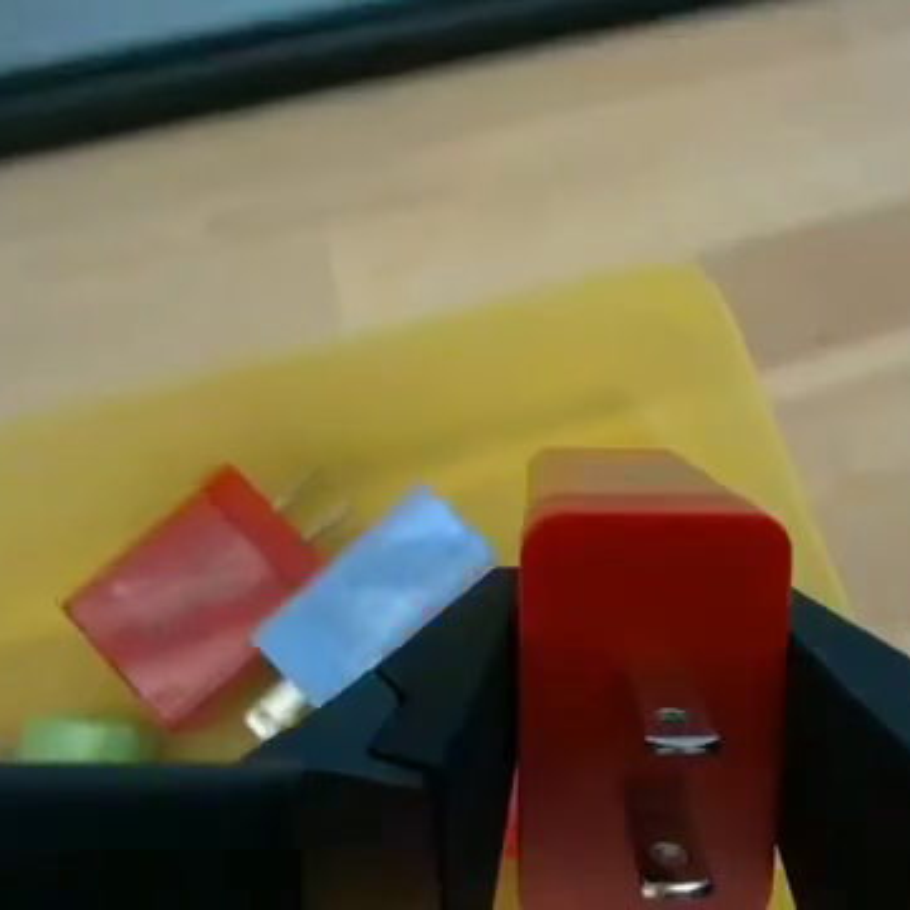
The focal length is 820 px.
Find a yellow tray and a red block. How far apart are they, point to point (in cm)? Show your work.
Yellow tray: at (570, 380), depth ≈ 26.7 cm
Red block: at (650, 582), depth ≈ 8.3 cm
Offset across the image ≈ 3.9 cm
Depth offset = 26.7 - 8.3 = 18.4 cm
Total distance = sqrt(offset across the image^2 + depth offset^2) = sqrt(3.9^2 + 18.4^2) = 18.8 cm
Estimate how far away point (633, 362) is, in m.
0.271
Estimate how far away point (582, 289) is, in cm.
27.7
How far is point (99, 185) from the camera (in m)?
0.273
